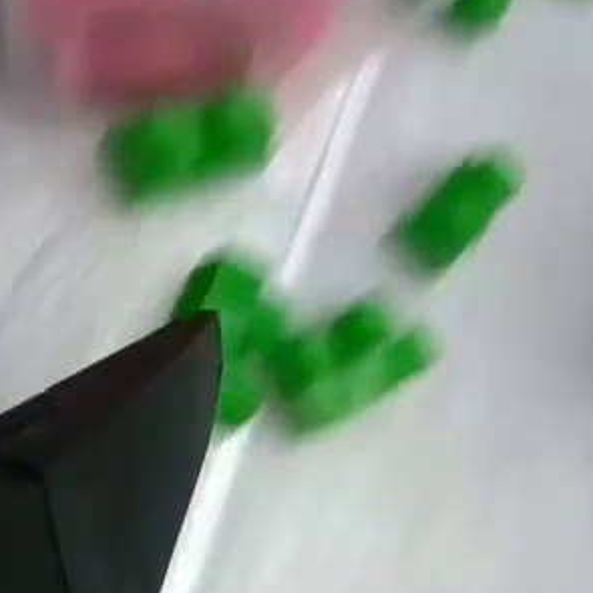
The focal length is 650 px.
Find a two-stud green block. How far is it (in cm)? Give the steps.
Pixel: (185, 145)
Edges: (107, 165), (273, 120)
Span in pixels = sqrt((273 - 107)^2 + (165 - 120)^2) = 172 px
Physical span ≈ 6.9 cm
Distance from the camera = focal length * physical span / span in pixels = 650 * 6.9 / 172 = 26.1 cm
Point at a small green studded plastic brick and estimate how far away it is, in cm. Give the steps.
Pixel: (443, 226)
Edges: (410, 258), (510, 162)
Span in pixels = sqrt((510 - 410)^2 + (258 - 162)^2) = 139 px
Physical span ≈ 6.8 cm
Distance from the camera = focal length * physical span / span in pixels = 650 * 6.8 / 139 = 31.8 cm
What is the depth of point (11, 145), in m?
0.247
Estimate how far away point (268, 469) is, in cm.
26.3
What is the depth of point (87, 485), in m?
0.065
